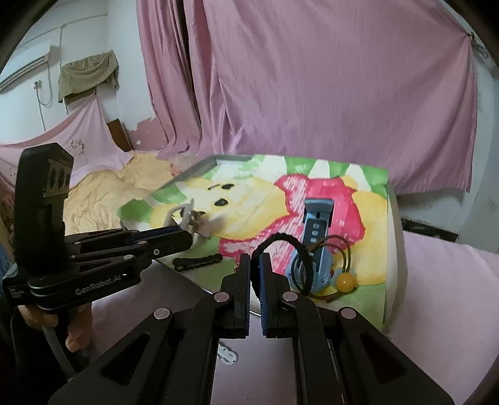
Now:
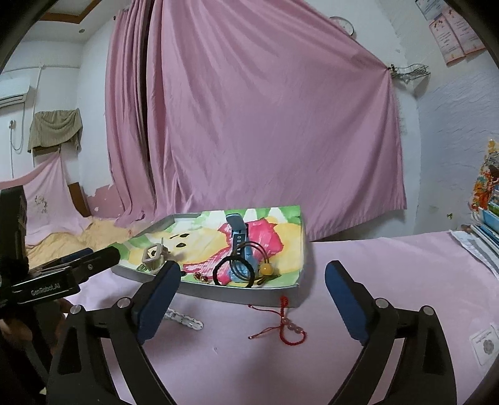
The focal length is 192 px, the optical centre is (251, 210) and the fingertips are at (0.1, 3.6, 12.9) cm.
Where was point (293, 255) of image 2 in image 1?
[378, 249]
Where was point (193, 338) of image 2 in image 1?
[220, 376]
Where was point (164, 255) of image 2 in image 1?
[194, 226]
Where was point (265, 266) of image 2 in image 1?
[345, 278]
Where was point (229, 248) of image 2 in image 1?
[289, 220]
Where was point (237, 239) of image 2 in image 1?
[312, 229]
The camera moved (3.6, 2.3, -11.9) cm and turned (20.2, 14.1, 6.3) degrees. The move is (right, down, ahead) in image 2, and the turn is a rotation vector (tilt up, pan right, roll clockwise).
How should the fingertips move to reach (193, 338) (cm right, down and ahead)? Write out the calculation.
Match in image 1: (220, 376)
Lens distortion: too large to triangulate
Depth by eye ≈ 16.8 cm
Right of the camera ≈ -6.3 cm
Down from the camera ≈ 14.0 cm
From the fingertips = (right, down, depth) - fingertips = (-6.3, 14.0, 16.8) - (0.1, 3.6, 12.9) = (-6.4, 10.4, 3.9) cm
Between the fingers? no
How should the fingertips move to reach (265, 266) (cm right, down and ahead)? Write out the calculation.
Match in image 1: (345, 278)
Lens distortion: large, but it mostly cancels out here
Corrected for the turn = (345, 278) rotated by (-20.2, -14.1, -6.3) degrees = (315, 347)
Shift in y = 347 - 266 = 81 px
Pixels from centre = 347 - 210 = 137 px
Depth = (focal length · move down - pixels from centre · move ahead) / shift = (192 · 2.3 - 137 · (-11.9)) / 81 = (441.6 - (-1630.3)) / 81 = 2071.9 / 81 = 25.6 cm
Right of the camera ≈ 2.0 cm
Down from the camera ≈ 7.8 cm
From the fingertips = (right, down, depth) - fingertips = (2.0, 7.8, 25.6) - (0.1, 3.6, 12.9) = (1.9, 4.2, 12.7) cm
Between the fingers? no
